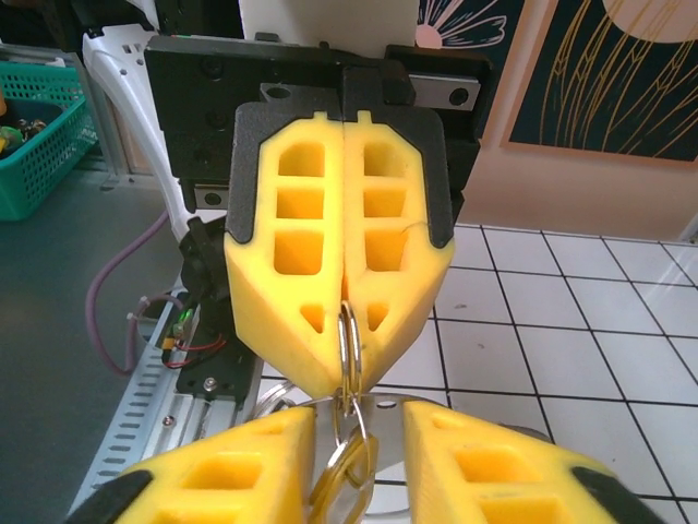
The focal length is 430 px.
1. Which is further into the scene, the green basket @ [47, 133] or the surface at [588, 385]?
green basket @ [47, 133]
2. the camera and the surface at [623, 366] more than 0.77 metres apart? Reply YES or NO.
NO
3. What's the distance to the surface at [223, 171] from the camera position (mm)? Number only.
140
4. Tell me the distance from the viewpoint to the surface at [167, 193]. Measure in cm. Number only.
39.4
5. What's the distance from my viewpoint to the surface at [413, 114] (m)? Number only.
0.111
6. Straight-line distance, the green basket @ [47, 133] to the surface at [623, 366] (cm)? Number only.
79.2
